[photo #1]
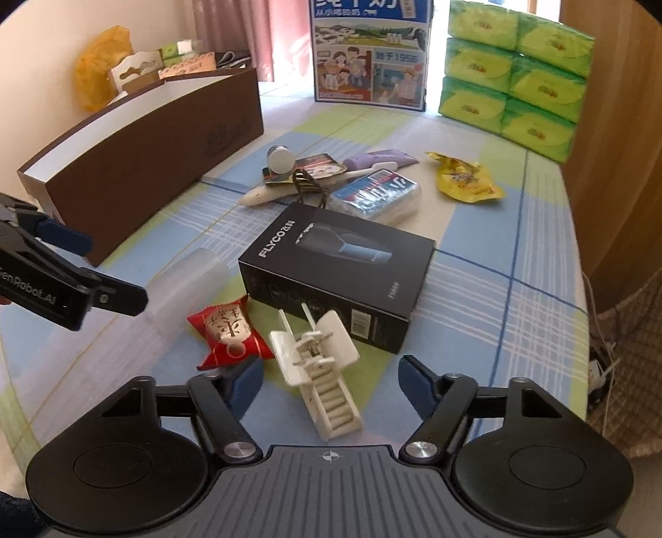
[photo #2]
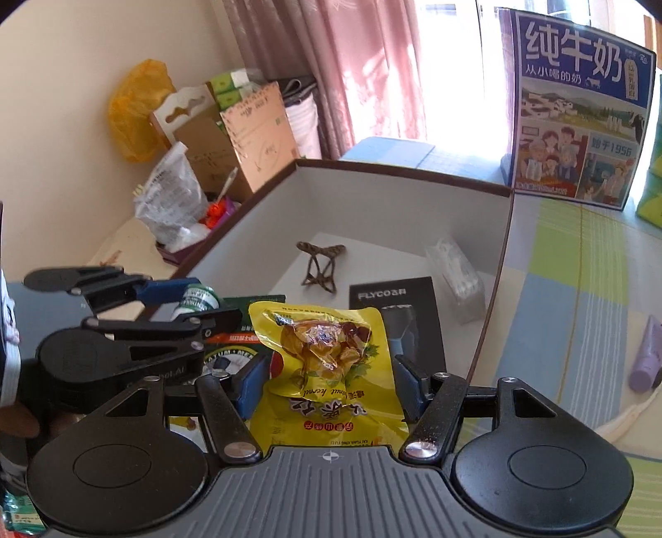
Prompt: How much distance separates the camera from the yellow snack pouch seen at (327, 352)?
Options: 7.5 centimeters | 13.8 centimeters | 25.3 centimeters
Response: 13.8 centimeters

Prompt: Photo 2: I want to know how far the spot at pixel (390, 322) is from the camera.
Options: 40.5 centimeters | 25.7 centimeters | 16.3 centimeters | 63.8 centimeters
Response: 25.7 centimeters

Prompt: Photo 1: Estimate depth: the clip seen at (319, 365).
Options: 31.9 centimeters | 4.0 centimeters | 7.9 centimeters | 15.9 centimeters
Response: 15.9 centimeters

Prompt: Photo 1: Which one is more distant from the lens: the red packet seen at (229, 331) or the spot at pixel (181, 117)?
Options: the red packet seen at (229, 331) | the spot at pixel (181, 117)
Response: the spot at pixel (181, 117)

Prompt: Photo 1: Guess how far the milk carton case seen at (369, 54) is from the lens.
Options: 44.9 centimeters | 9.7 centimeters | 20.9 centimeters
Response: 44.9 centimeters

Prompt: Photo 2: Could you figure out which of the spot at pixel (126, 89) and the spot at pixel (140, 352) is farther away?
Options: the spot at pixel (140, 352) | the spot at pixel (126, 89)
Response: the spot at pixel (126, 89)

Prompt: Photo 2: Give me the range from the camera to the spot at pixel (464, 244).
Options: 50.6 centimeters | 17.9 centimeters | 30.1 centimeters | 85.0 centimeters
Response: 30.1 centimeters

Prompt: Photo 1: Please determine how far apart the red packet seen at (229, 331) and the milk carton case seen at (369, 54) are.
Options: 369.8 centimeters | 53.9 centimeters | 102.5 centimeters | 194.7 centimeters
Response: 53.9 centimeters

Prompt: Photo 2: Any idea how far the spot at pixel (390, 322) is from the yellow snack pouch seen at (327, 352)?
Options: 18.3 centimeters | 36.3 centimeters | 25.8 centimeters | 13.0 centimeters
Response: 13.0 centimeters

